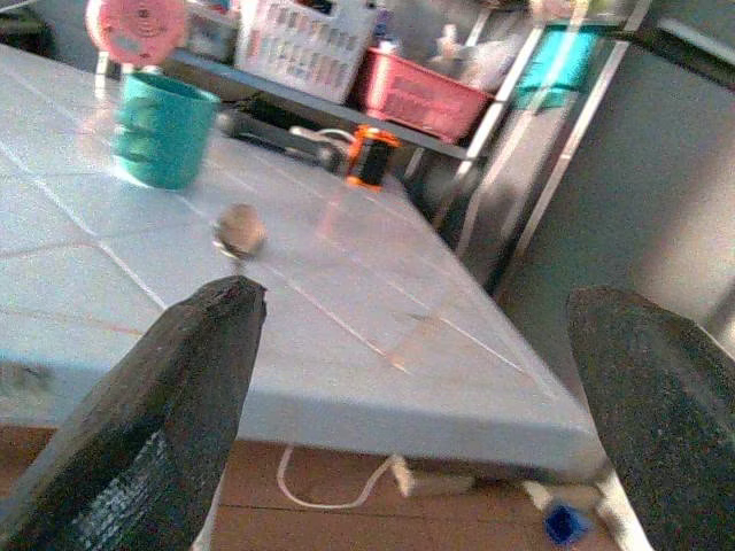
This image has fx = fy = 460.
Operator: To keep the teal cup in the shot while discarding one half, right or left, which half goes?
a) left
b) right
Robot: b
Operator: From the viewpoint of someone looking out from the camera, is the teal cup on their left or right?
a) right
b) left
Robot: b
